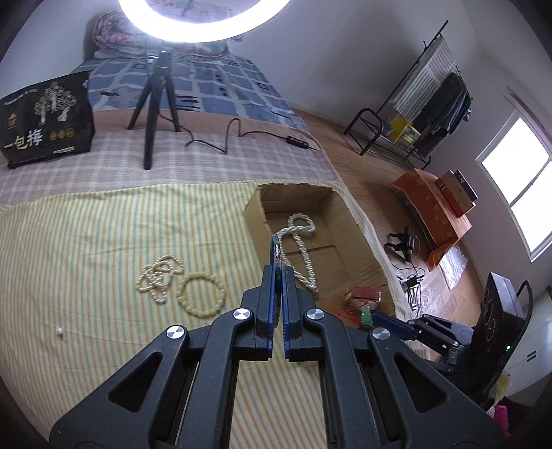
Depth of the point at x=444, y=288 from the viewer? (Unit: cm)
It's roughly 116.4 centimetres from the lens.
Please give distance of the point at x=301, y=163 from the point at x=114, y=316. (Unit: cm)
Roughly 49.1 centimetres.
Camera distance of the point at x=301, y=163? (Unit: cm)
Roughly 51.5 centimetres.
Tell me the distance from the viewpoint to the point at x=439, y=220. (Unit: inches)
Somewhere near 48.6 inches.
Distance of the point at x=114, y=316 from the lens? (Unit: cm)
Roughly 16.7 centimetres.
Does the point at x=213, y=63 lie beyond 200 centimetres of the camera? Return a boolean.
False
